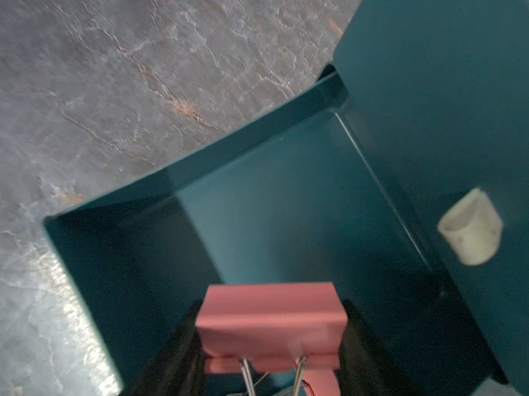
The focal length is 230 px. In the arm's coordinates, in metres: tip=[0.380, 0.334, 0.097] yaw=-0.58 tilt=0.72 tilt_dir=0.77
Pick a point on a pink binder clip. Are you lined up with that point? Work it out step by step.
Pink binder clip: pixel (271, 322)
Where the gripper would land if lowered straight down: (270, 316)
Offset right in the picture ≈ -0.005 m
Offset up in the picture ≈ 0.005 m, ignoring height (the point only appears below the landing spot because of the viewpoint)
Picture right, in the arm's axes = (cos(yaw), sin(yaw)) = (cos(-0.58), sin(-0.58)) = (0.836, -0.548)
Picture up, in the arm's axes = (-sin(yaw), cos(yaw)) = (0.548, 0.836)
Move = offset right × picture right + offset up × picture up = -0.005 × (0.836, -0.548) + 0.005 × (0.548, 0.836) = (-0.001, 0.007) m
New position = tip + move = (0.380, 0.334) + (-0.001, 0.007) = (0.379, 0.341) m
Length of the move = √((-0.001)² + 0.007²) = 0.007 m
Lined up (within 0.02 m)? 0.007 < 0.02, so yes
